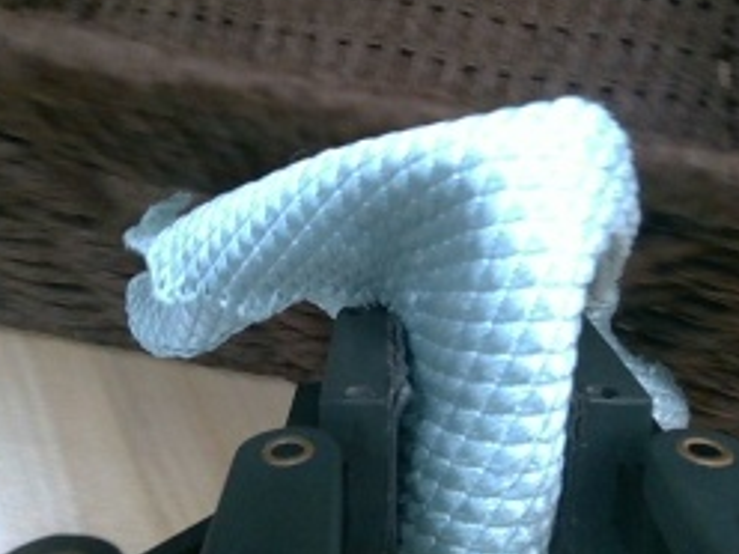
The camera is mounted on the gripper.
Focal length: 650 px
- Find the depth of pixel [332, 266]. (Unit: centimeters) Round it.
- Around 9cm
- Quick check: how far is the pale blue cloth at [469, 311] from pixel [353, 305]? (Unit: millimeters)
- Around 23mm
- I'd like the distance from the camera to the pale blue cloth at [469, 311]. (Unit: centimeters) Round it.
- Around 7cm
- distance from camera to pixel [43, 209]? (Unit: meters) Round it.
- Around 0.13m
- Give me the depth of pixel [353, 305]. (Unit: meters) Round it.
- Around 0.09m
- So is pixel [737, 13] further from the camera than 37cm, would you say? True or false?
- False
